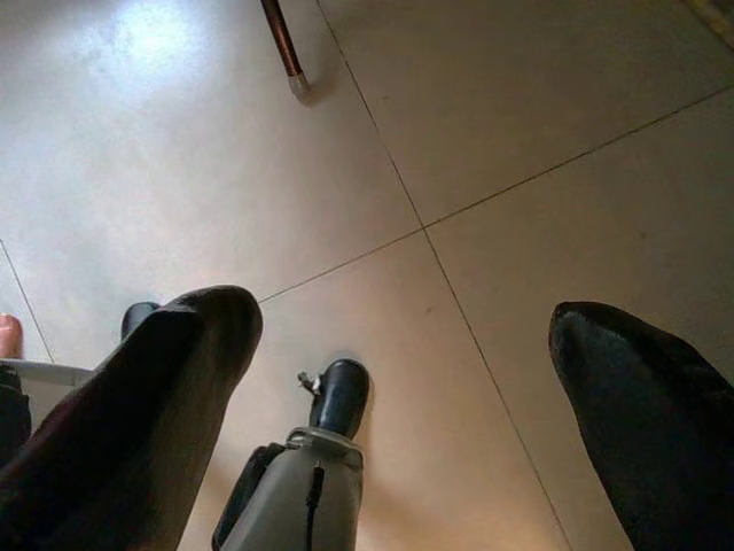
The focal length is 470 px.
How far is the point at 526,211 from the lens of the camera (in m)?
0.64

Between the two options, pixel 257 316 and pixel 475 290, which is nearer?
pixel 257 316

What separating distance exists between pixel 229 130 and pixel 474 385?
50.0 cm

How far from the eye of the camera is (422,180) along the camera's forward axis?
64.9 cm

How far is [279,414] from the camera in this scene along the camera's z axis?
659 millimetres

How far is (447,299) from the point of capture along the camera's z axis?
64.8cm

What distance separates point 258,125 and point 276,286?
0.758 ft

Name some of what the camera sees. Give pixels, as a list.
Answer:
- floor tiles (515, 139)

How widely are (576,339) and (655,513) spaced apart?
0.03 metres

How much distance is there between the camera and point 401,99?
0.65 meters

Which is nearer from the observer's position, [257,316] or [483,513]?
[257,316]

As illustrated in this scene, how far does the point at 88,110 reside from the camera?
68.1 cm

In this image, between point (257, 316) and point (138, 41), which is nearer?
point (257, 316)

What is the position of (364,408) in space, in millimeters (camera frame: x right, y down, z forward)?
(-4, 187, 635)

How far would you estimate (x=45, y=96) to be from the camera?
0.69 m

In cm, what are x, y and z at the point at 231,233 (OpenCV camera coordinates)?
(-19.5, -5.4, 66.6)

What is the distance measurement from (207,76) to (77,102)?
0.20 meters

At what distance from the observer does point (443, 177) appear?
2.123ft
